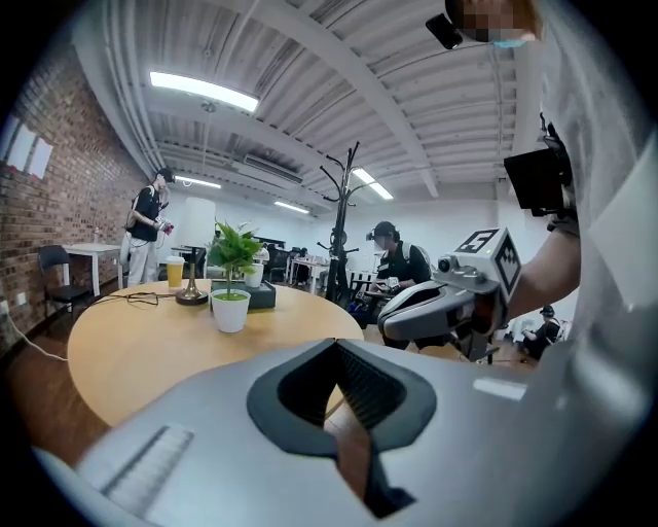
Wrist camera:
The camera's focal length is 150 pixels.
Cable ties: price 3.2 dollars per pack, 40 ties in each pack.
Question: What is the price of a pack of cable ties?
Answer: A pack of cable ties costs 3.2 dollars.

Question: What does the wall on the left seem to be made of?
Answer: It seems to be made of brick.

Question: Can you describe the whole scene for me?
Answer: A fisheye view shows a bright indoor room with a round wooden-topped table holding a potted plant, a yellow cup and a few other items. Several people in dark tops are around the room, some wearing equipment, and a coat stand rises behind the table. In the foreground are a gripper's dark jaws, with another hand-held device to the right.

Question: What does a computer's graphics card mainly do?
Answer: It mainly processes and produces the images shown on a screen.

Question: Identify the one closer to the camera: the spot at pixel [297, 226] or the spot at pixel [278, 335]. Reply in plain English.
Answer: Looks like the spot at pixel [278, 335].

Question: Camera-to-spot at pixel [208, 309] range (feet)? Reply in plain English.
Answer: 1.5 ft.

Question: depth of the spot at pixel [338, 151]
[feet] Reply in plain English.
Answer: Its depth is about 8.7 ft.

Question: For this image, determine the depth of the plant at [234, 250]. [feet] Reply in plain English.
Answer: It's about 1.1 ft away.

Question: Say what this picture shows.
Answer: It shows a workspace seen from a gripper's camera, with a round table, a potted plant and people using equipment in the background.

